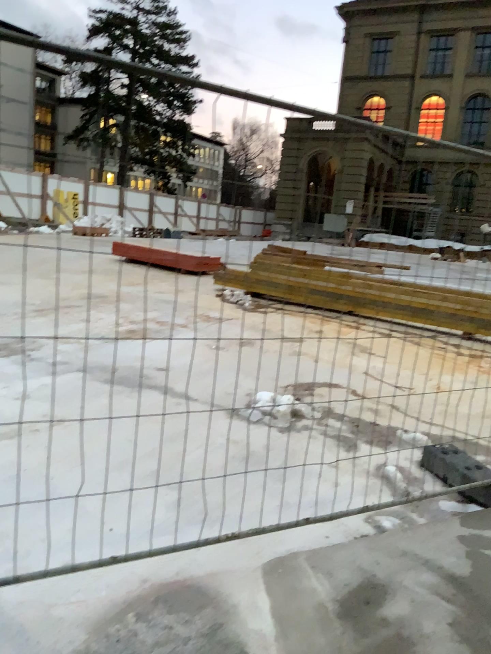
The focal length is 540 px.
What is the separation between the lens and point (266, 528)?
2.66 m

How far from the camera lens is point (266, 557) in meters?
2.49

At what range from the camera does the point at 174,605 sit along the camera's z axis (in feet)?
7.03

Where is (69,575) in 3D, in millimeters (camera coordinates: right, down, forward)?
(-712, 1036, 2205)

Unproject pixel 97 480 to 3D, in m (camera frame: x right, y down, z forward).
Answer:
(-0.79, 0.86, 2.89)

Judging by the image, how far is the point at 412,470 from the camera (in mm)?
3555

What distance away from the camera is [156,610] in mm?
2105

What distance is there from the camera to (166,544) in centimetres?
241

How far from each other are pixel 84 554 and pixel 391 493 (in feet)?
5.84

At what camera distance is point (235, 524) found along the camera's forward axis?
2.59 metres

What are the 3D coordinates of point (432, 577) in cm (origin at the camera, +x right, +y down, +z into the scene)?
(84, 115, 242)

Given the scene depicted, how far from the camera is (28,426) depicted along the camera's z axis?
357 centimetres

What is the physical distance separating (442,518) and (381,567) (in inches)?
26.4

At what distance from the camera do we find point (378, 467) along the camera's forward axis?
354cm
